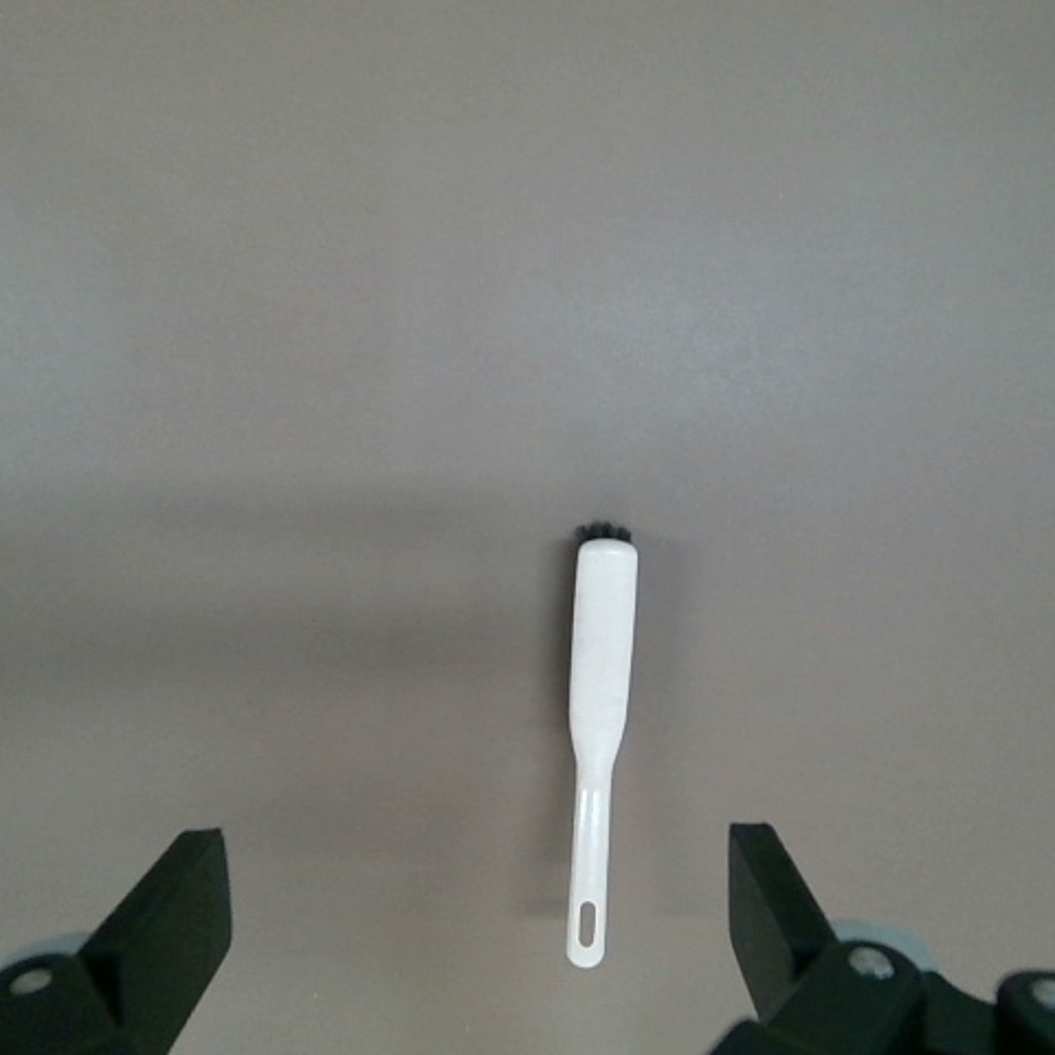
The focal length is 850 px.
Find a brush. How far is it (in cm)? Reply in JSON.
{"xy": [603, 658], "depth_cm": 54.8}
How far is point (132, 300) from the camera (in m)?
0.566
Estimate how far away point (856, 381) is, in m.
0.567
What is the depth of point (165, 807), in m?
0.615
